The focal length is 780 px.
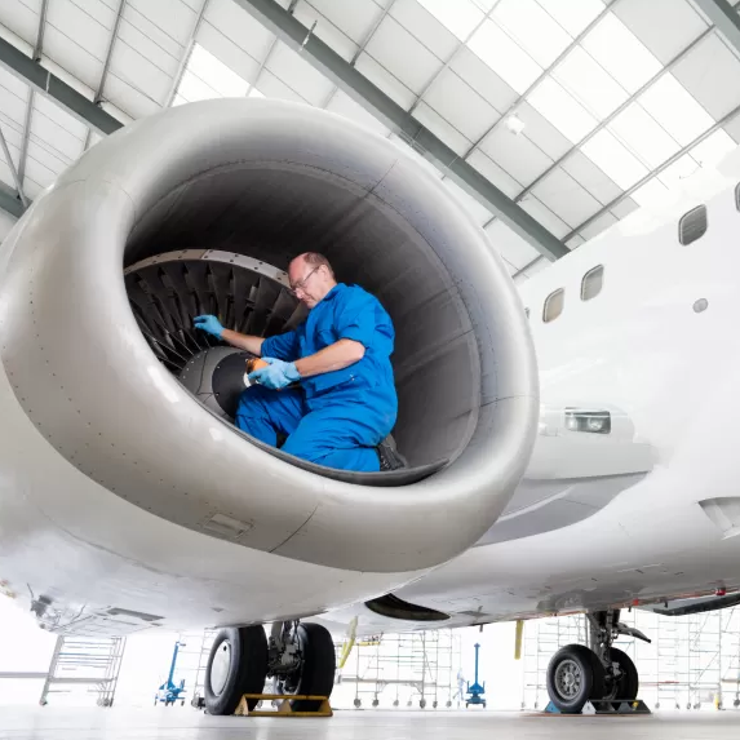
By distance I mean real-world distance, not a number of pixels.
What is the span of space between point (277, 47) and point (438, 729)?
9.72 m

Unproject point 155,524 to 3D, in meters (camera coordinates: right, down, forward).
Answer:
(-0.40, 0.29, 1.46)

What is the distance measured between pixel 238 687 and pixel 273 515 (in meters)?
4.17

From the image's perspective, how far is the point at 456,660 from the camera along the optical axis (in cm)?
2227

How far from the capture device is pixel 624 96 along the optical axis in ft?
33.0

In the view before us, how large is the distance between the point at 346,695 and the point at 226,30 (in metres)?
16.2

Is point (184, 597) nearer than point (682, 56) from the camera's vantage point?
Yes

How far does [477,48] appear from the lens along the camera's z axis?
10070 millimetres

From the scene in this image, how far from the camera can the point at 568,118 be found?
10.6 meters

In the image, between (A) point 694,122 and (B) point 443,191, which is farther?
(A) point 694,122

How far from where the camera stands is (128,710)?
194 inches

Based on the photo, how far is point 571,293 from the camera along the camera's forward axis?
434 centimetres

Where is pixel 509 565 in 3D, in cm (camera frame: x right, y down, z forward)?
(75, 105, 418)

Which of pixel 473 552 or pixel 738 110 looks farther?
pixel 738 110

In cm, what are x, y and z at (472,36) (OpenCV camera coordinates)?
(130, -423, 992)

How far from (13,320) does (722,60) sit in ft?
32.8

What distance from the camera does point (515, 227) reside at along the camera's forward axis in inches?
476

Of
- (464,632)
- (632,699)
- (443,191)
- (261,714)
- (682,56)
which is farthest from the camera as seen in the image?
(464,632)

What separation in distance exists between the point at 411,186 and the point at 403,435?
0.76 metres

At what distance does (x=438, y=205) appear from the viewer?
7.13 feet

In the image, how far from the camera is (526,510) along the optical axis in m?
3.42

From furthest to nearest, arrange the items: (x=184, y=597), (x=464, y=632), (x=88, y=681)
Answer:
(x=464, y=632) > (x=88, y=681) > (x=184, y=597)

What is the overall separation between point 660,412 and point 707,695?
21.1 m
